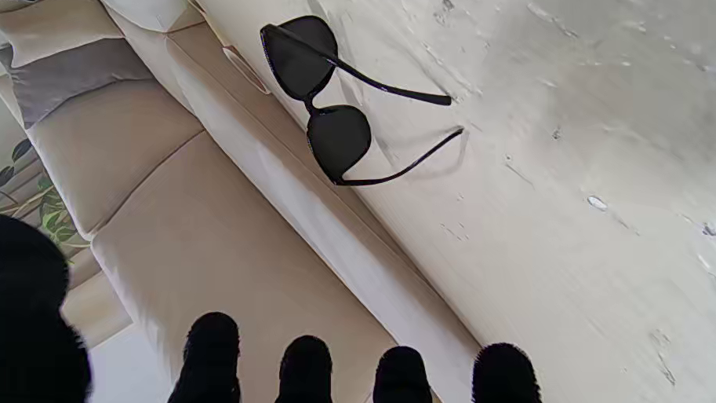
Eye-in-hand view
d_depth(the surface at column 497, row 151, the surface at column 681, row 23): 4.6 in.
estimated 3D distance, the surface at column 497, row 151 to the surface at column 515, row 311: 6.4 in.
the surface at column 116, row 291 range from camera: 18.4 in.
